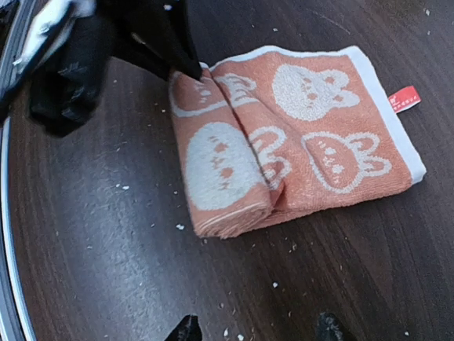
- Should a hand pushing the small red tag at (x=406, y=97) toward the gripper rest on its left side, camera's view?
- no
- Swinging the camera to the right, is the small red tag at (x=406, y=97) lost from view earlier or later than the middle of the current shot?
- later
